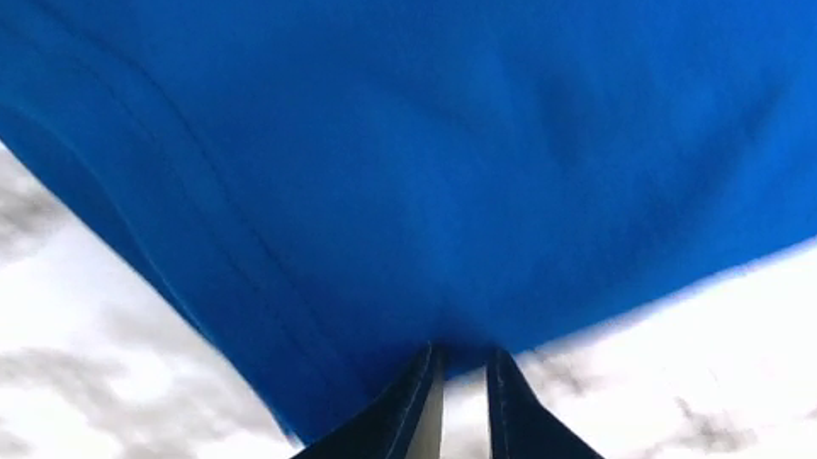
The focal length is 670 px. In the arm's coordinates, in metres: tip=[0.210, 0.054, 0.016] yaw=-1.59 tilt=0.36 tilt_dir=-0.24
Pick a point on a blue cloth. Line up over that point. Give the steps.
Blue cloth: at (377, 109)
Spot straight below the gripper: (465, 359)
Error right in the image ≈ -0.014 m
Error up in the image ≈ 0.058 m
Image right, in the arm's axes = (cos(yaw), sin(yaw)) = (cos(-1.59), sin(-1.59)) = (-0.019, -1.000)
Image up, in the arm's axes = (-sin(yaw), cos(yaw)) = (1.000, -0.019)
Move = error right × image right + error up × image up = -0.014 × (-0.019, -1.000) + 0.058 × (1.000, -0.019) = (0.058, 0.013) m
Goal = tip + move = (0.210, 0.054) + (0.058, 0.013) = (0.268, 0.067) m
Distance to move = √(0.058² + 0.013²) = 0.059 m
Lined up already (within 0.02 m)? 0.059 ≥ 0.02, so no
